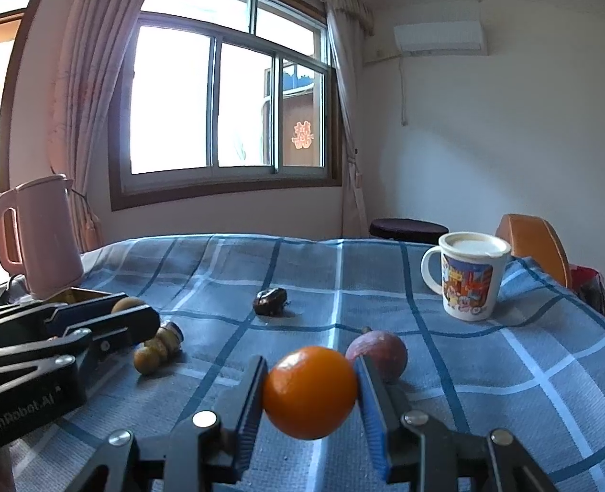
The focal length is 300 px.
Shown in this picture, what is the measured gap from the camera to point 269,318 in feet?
1.12

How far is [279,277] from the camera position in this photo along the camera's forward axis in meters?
0.44

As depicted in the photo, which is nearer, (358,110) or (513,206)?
(513,206)

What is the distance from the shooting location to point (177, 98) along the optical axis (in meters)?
1.37

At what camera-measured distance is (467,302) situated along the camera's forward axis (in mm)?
318

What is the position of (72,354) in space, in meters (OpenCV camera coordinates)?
(-0.093, 0.039, 0.084)

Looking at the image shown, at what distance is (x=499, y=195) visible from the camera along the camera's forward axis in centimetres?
195.5

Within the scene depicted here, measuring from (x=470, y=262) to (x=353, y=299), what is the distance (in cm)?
16.2

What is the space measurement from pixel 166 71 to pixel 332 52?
5.012 feet

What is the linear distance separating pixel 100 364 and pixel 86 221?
1.00 meters

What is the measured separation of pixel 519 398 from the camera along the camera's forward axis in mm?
173

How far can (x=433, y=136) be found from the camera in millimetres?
2223

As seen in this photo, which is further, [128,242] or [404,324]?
[128,242]

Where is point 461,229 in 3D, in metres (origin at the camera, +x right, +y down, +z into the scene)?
(1.338, -0.174, 2.227)

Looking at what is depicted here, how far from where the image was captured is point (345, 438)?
16.2 cm

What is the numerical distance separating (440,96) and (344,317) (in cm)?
249.8

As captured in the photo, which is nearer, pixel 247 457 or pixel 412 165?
pixel 247 457
